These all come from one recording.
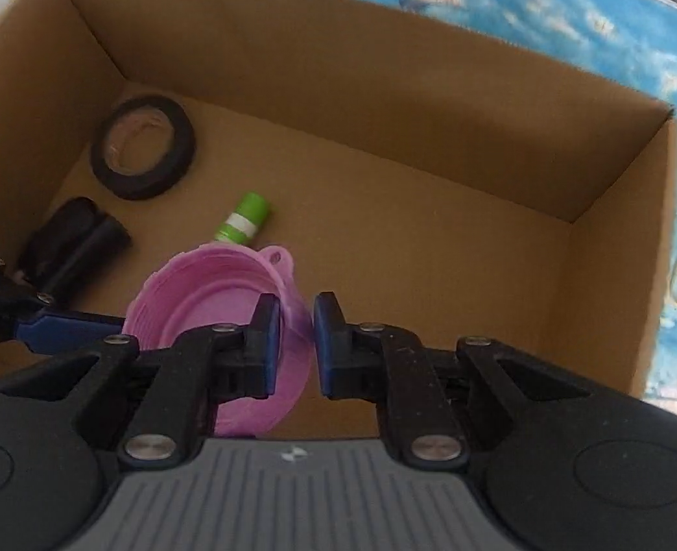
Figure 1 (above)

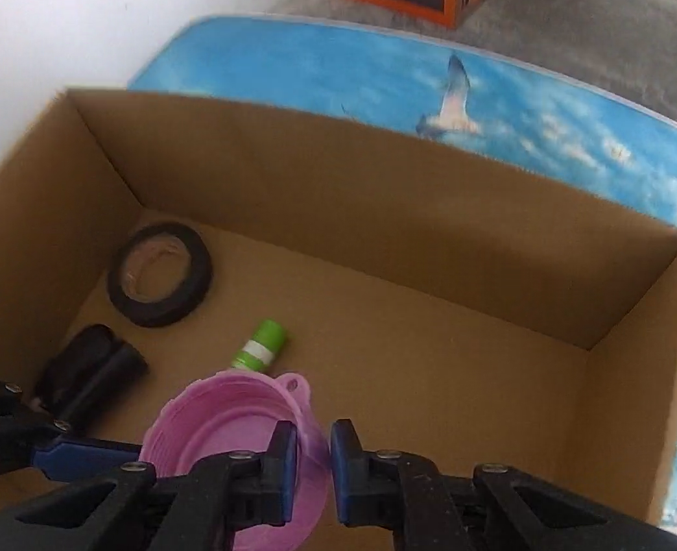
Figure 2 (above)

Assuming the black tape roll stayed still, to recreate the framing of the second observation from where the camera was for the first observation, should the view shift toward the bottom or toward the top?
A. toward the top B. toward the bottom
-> A.
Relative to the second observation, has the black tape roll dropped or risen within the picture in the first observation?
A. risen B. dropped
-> A.
